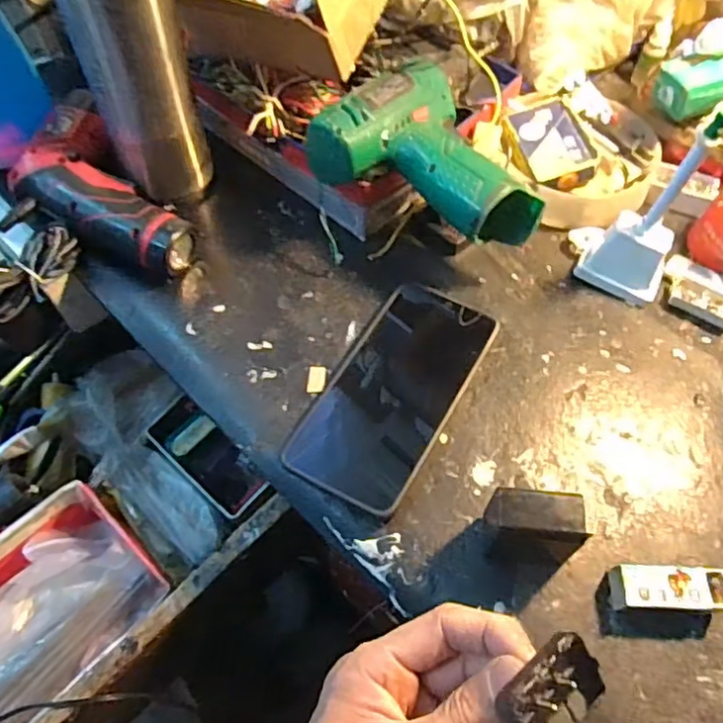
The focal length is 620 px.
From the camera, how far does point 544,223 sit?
476mm

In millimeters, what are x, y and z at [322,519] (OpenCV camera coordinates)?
(-22, 94, 362)

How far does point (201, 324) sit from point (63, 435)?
0.180 m

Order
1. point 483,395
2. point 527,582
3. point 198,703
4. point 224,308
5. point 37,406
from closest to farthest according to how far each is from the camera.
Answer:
1. point 527,582
2. point 483,395
3. point 224,308
4. point 37,406
5. point 198,703

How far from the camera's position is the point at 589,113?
52.9cm

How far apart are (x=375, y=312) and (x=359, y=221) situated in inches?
2.99

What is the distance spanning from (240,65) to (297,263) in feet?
0.556

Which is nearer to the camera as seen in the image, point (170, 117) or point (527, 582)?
point (527, 582)

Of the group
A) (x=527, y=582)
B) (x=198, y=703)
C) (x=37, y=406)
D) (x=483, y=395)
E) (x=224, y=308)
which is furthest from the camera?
(x=198, y=703)

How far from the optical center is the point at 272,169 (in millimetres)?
499

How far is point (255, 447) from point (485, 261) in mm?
221

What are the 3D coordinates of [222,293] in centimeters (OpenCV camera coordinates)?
(-9.8, -4.7, 44.9)

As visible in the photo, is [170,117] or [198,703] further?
[198,703]

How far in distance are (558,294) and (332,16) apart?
0.245 meters

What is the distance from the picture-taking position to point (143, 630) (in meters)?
0.402

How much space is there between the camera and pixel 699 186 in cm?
50.7

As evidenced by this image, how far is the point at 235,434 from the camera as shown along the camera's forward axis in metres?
0.388

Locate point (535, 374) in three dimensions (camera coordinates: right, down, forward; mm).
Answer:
(117, 9, 408)

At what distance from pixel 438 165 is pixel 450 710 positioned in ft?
1.043

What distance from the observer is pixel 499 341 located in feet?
1.386

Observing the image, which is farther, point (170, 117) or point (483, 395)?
point (170, 117)

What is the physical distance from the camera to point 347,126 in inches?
15.99

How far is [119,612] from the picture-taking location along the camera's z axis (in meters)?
0.439
